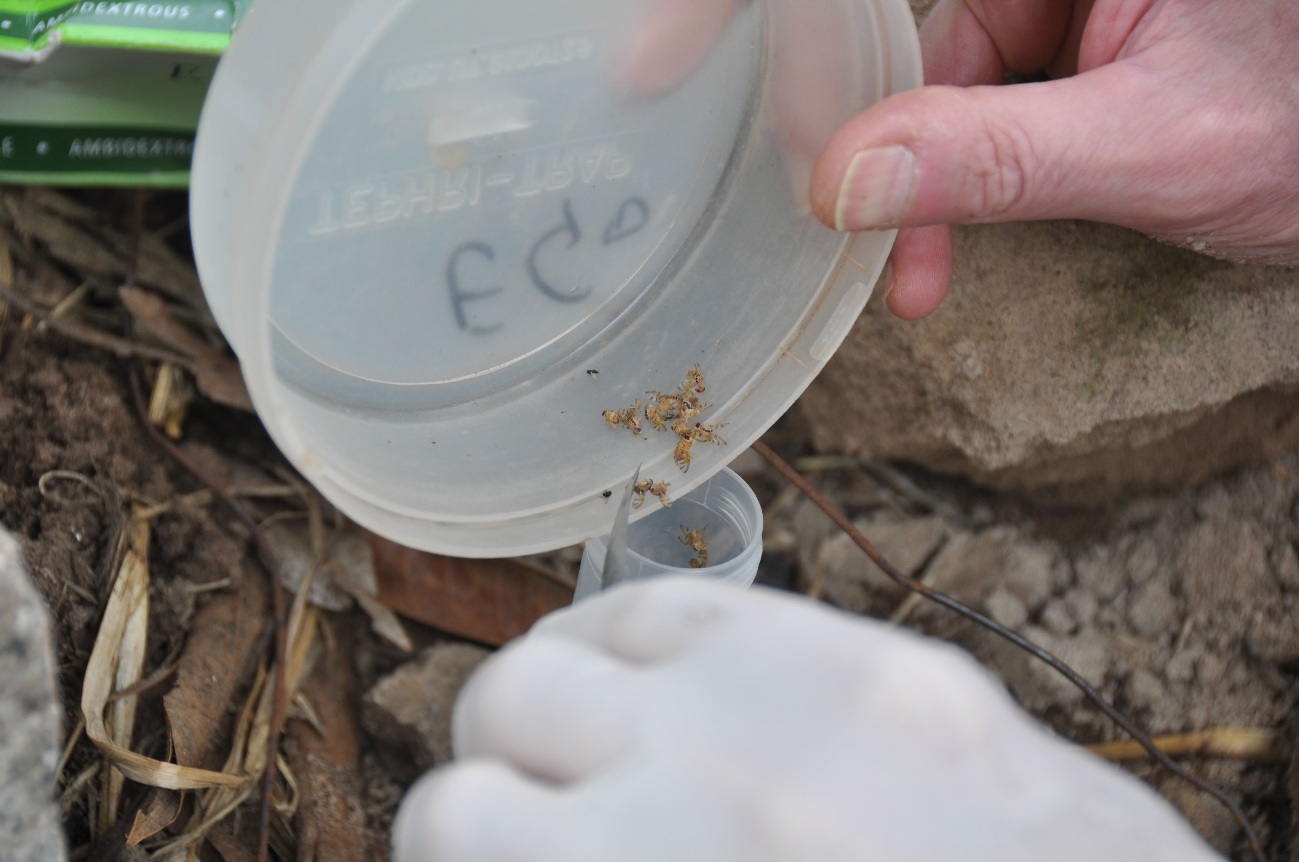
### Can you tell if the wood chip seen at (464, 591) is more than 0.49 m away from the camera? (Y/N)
N

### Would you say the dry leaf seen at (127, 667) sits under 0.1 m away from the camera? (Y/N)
N

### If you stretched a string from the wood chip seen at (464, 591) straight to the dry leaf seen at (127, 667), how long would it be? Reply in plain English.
Going straight from the wood chip seen at (464, 591) to the dry leaf seen at (127, 667) covers 0.067 m.

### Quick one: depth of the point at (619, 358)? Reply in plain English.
In this image, the depth of the point at (619, 358) is roughly 0.247 m.

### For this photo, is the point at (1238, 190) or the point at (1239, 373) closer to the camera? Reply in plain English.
Of the two, the point at (1238, 190) and the point at (1239, 373), the one nearest the camera is the point at (1238, 190).

